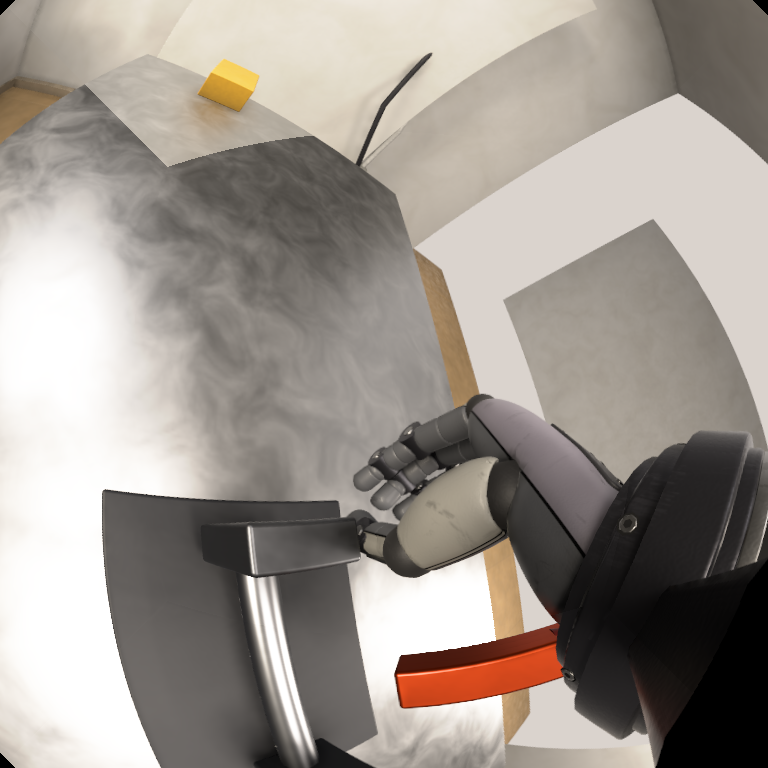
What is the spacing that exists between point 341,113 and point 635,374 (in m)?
4.45

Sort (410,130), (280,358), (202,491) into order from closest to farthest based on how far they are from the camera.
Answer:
(202,491) → (280,358) → (410,130)

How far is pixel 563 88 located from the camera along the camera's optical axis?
123.6 cm

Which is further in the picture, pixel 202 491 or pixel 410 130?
pixel 410 130

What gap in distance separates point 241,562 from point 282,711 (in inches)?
3.50

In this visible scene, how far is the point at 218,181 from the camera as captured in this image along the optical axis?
302 mm

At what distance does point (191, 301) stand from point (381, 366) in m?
0.23

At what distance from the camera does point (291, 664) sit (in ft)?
0.33

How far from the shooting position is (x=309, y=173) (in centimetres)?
46.2

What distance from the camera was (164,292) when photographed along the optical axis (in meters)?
0.22

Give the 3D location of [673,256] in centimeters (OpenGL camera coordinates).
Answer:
(428.0, 188.5, -309.9)

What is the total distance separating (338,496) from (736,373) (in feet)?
16.52

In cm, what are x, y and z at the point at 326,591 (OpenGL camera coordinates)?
(-3.4, -12.2, -15.9)

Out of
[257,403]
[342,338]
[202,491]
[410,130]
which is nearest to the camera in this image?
[202,491]

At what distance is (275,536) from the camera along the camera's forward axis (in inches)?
3.50

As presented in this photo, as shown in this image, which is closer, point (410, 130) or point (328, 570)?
point (328, 570)

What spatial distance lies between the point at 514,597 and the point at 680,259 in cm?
493.6

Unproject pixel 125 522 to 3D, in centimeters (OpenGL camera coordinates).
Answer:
(-11.5, -6.1, -10.0)

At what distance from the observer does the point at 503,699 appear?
55.39 inches

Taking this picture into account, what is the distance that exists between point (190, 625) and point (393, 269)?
54.2cm

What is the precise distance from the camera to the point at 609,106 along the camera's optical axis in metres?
1.27

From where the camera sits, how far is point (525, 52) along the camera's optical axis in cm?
104.2
